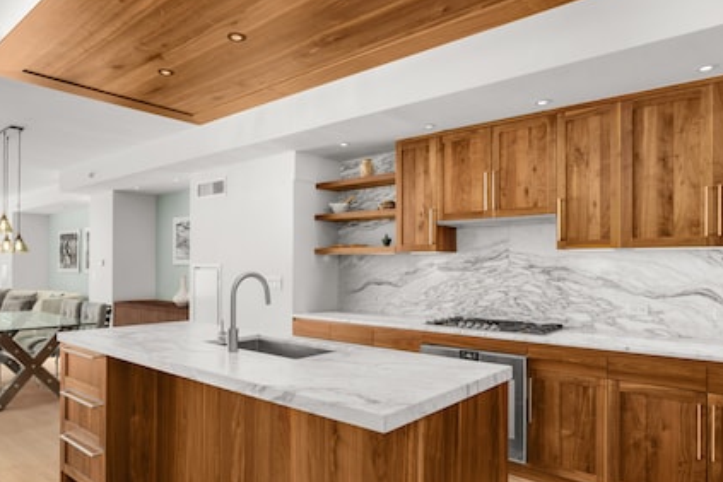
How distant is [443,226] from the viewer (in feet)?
13.0

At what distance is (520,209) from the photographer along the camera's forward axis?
344 cm

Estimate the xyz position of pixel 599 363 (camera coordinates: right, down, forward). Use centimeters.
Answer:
(130, 67, 283)

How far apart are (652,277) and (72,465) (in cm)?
358

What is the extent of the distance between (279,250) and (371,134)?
139 cm

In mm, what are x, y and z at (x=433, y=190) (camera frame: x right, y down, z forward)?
(531, -371, 3887)

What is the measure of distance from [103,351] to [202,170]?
3312 millimetres

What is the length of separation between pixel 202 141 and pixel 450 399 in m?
3.99

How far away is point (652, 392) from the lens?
267 centimetres

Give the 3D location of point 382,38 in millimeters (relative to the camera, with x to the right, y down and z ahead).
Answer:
(96, -976, 2550)

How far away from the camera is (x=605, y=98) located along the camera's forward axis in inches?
122

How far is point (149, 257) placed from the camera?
739cm

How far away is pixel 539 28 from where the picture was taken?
2724 mm

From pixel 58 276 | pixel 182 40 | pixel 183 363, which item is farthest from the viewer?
pixel 58 276

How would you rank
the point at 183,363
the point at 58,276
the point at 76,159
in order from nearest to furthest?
the point at 183,363 → the point at 76,159 → the point at 58,276

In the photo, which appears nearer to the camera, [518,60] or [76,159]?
[518,60]

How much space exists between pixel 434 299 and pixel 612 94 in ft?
6.50

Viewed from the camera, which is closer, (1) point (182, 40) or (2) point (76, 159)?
(1) point (182, 40)

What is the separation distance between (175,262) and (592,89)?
5732 millimetres

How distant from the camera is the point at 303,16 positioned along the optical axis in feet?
7.51

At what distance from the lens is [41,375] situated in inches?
191

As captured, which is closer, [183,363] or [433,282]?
[183,363]

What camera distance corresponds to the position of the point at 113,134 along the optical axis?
204 inches
